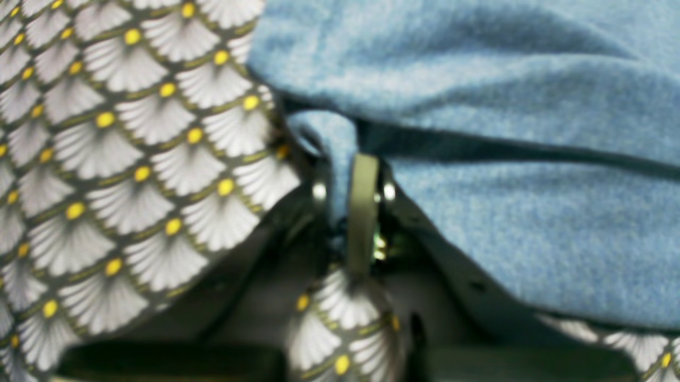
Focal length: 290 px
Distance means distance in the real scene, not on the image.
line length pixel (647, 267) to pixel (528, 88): 7.5cm
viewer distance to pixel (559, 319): 10.3cm
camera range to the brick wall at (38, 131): no brick wall visible
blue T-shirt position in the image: (504, 211)
